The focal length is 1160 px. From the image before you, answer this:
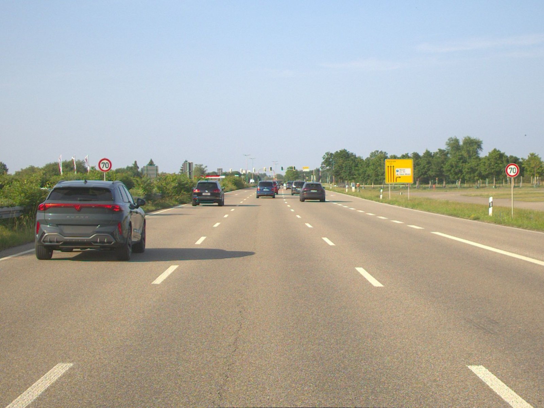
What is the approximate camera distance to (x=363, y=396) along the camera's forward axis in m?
8.47

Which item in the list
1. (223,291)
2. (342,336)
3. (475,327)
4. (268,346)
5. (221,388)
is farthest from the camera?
(223,291)

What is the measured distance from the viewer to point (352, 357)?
10.5 meters

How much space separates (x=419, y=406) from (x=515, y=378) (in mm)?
1557

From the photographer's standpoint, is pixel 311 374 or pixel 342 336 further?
pixel 342 336

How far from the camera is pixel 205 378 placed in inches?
364

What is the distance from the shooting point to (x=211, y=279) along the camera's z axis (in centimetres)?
1864

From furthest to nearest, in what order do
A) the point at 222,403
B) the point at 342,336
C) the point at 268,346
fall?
the point at 342,336 > the point at 268,346 > the point at 222,403

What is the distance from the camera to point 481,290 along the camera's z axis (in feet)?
55.9

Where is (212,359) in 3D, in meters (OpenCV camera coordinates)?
(-0.52, 1.36, 10.29)

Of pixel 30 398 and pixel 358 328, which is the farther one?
pixel 358 328

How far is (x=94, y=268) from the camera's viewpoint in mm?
20723

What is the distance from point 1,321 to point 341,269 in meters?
9.24

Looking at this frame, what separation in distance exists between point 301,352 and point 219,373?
1397 mm

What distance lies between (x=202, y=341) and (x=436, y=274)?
9.46 m

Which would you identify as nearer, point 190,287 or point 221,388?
point 221,388

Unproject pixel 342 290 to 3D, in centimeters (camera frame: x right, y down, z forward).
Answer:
(103, 125, 1691)

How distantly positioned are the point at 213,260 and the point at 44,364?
1350 centimetres

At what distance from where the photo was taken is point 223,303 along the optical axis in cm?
1507

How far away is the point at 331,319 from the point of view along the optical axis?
13333mm

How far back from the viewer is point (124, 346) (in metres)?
11.0

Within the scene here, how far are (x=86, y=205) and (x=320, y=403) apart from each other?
540 inches

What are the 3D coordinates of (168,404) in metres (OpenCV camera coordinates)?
(-0.72, 1.39, 8.11)
